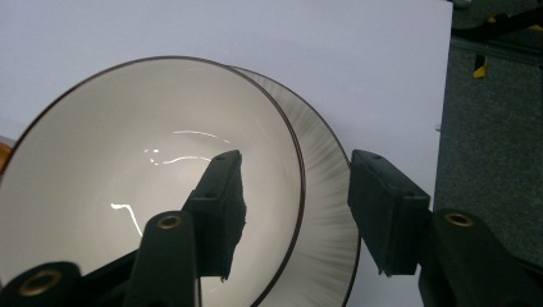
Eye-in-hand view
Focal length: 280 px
camera-to-spot at pixel [496, 195] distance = 32.0 in
the spot at pixel [268, 50] distance from the spot at pixel [484, 163] = 36.1 in
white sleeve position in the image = not in the image
can see the bowl = true
